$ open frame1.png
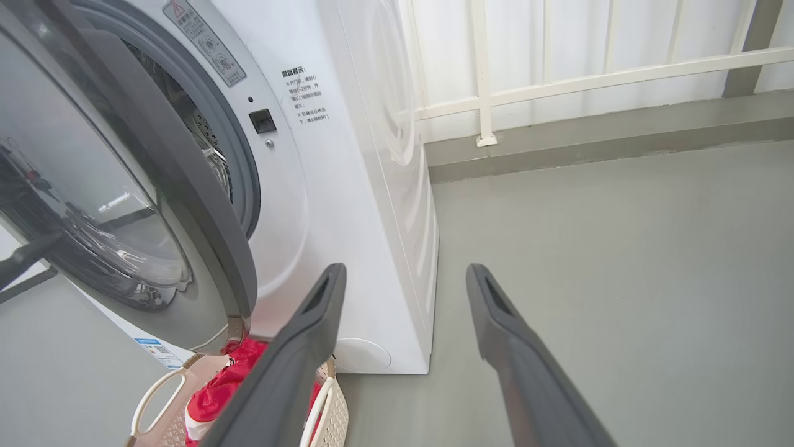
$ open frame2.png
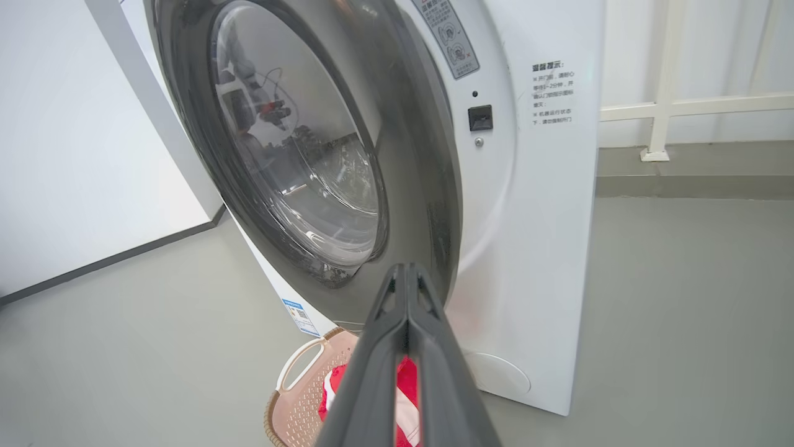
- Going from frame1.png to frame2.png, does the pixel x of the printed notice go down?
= no
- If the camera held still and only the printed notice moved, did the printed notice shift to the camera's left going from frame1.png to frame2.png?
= no
